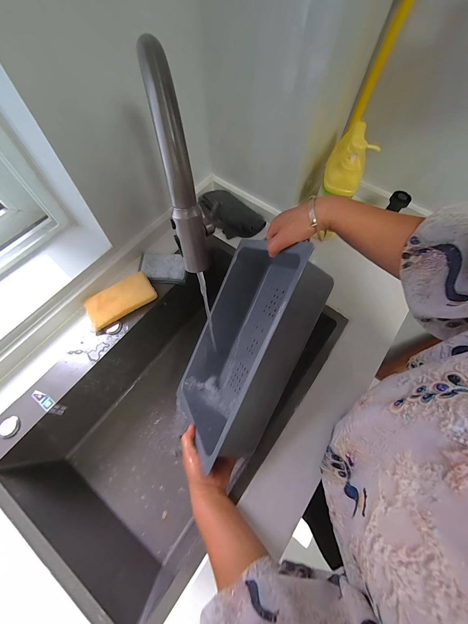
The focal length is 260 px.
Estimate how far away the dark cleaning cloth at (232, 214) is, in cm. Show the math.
Edge pixels: (200, 195), (255, 235)
Actual span ~ 18.5 cm
Span in the image = sqrt((255 - 200)**2 + (235 - 195)**2) = 68 px
Depth = focal length * actual span / span in the image = 260 * 18.5 / 68 = 70.7 cm
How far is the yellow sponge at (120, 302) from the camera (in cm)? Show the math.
Edge pixels: (89, 318), (150, 283)
Actual span ~ 16.3 cm
Span in the image = sqrt((150 - 89)**2 + (318 - 283)**2) = 70 px
Depth = focal length * actual span / span in the image = 260 * 16.3 / 70 = 60.5 cm
